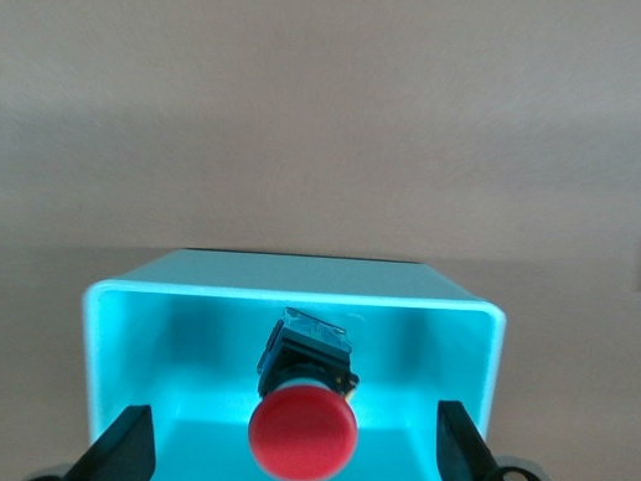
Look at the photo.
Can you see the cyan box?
Yep
